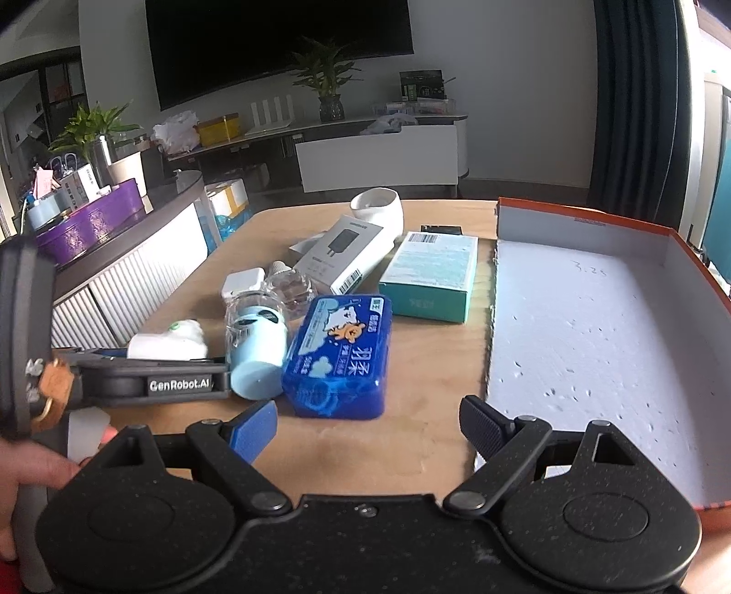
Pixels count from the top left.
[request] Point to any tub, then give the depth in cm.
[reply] (258, 357), 19 centimetres
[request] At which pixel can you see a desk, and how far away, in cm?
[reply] (425, 439), 18 centimetres
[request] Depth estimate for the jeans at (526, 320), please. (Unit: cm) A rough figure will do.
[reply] I can't spot any jeans.
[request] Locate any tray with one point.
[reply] (594, 347)
